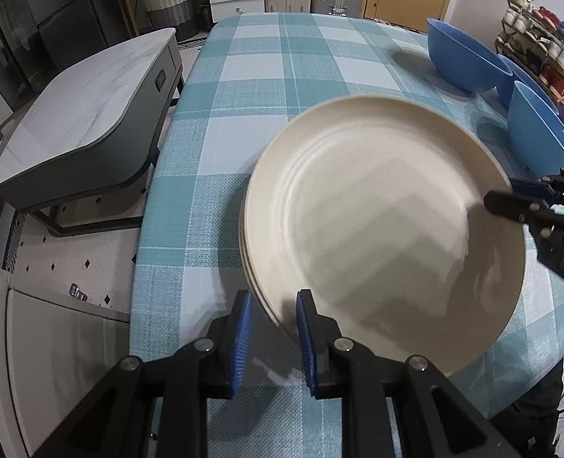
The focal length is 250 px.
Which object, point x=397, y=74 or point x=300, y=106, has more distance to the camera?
point x=397, y=74
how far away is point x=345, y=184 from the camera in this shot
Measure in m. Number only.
0.16
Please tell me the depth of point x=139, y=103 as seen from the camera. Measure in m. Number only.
0.42
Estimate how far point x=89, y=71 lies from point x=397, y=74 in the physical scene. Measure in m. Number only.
0.84
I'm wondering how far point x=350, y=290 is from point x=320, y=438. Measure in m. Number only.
0.10
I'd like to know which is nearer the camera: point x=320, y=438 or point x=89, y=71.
point x=320, y=438
